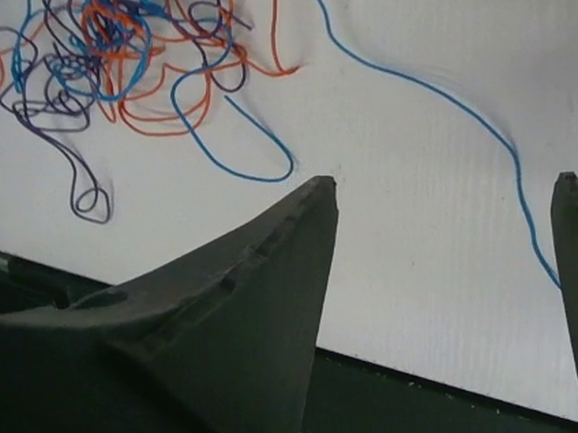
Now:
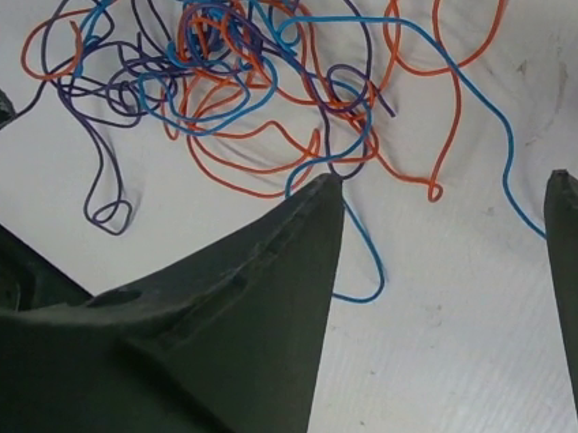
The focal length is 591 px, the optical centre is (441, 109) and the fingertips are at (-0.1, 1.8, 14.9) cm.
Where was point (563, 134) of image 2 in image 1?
out of view
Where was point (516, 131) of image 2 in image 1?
[334, 0]
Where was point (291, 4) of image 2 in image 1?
out of view
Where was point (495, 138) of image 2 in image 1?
[322, 12]
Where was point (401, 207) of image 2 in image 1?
[284, 98]
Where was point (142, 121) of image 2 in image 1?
[90, 120]
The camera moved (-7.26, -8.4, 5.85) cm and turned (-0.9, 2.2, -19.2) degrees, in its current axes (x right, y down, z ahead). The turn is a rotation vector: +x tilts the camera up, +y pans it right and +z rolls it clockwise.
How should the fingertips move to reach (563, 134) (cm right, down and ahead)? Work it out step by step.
Match in image 1: out of view, so can't triangulate
Estimated depth ≈ 22.6 cm
Right of the camera = (x - centre x) * depth / focal length = (563 - 441) * 22.6 / 591 = 4.7 cm
Down from the camera = (y - centre y) * depth / focal length = (134 - 109) * 22.6 / 591 = 1.0 cm
Offset = (right, down, depth) - fingertips = (4.7, 1.0, 22.6) - (-0.1, 1.8, 14.9) = (4.8, -0.8, 7.7) cm
Would the fingertips close on that exact spot? no
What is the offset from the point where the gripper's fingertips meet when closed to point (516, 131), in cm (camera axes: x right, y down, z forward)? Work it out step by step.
Match in image 1: (334, 0)
Lens distortion: small
With the camera's turn undone = (334, 0) rotated by (0.9, -2.2, 19.2) degrees = (354, -43)
Parallax in y = -43 - 131 = -174 px
Pixels from centre = -43 - 109 = -152 px
Depth = (focal length * move down - pixels from centre * move ahead) / parallax = (591 * (-8.4) - (-152) * 5.85) / (-174) = (-4964.4 - (-889.2)) / (-174) = -4075.2 / (-174) = 23.4 cm
Right of the camera = (x - centre x) * depth / focal length = (516 - 441) * 23.4 / 591 = 3.0 cm
Down from the camera = (y - centre y) * depth / focal length = (131 - 109) * 23.4 / 591 = 0.9 cm
Offset = (right, down, depth) - fingertips = (3.0, 0.9, 23.4) - (-0.1, 1.8, 14.9) = (3.1, -0.9, 8.5) cm
Would the fingertips close on that exact spot? no
